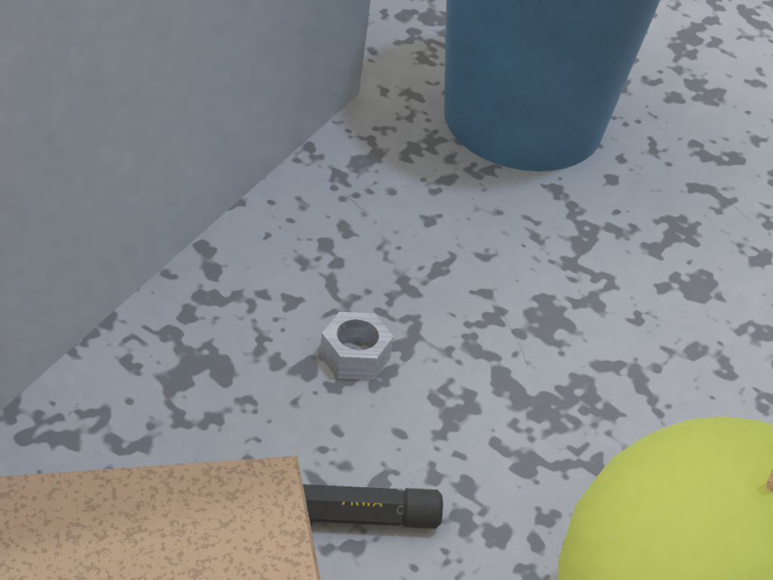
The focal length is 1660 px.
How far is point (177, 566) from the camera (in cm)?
31.3
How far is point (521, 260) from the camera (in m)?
0.466
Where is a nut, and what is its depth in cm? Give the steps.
Position in the image: (360, 333)
Edge pixels: (320, 344), (391, 347)
Size in the image = sqrt((391 - 320)^2 + (347 - 344)^2) = 71 px
True size ≈ 1.8 cm
Distance = focal length * true size / size in the image = 1660 * 1.8 / 71 = 42.1 cm
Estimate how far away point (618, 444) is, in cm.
42.0
